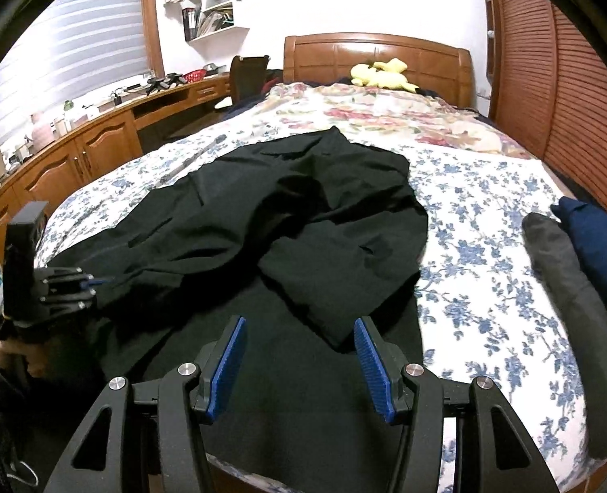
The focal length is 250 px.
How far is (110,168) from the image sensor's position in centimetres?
92.9

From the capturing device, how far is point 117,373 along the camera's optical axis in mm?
173

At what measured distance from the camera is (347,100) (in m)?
1.275

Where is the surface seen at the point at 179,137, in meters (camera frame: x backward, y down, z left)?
(-1.371, -0.704, 0.782)

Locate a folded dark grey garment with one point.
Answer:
(561, 274)

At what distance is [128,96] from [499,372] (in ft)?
6.695

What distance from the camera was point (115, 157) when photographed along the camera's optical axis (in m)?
0.941

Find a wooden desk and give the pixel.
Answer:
[80,145]

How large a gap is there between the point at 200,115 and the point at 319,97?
843mm

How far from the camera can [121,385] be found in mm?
61

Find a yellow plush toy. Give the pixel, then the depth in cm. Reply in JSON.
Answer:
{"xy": [381, 74], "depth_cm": 132.8}

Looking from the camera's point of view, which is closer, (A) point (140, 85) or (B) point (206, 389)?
(B) point (206, 389)

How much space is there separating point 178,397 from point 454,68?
2028 millimetres

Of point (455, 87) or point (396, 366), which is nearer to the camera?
point (396, 366)

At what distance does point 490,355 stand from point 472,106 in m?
1.845

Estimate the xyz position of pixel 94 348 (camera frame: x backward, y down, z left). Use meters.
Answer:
(-0.181, 0.104, 0.219)

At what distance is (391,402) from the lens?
0.214 ft

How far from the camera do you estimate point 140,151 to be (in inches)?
42.88

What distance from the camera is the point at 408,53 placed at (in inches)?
49.30

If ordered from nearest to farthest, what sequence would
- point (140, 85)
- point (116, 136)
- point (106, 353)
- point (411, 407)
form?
point (411, 407) < point (106, 353) < point (116, 136) < point (140, 85)
